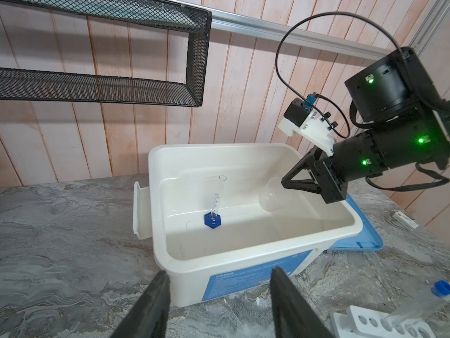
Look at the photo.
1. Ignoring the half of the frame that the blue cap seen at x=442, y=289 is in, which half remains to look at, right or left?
Left
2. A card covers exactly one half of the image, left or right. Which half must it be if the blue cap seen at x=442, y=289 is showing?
Left
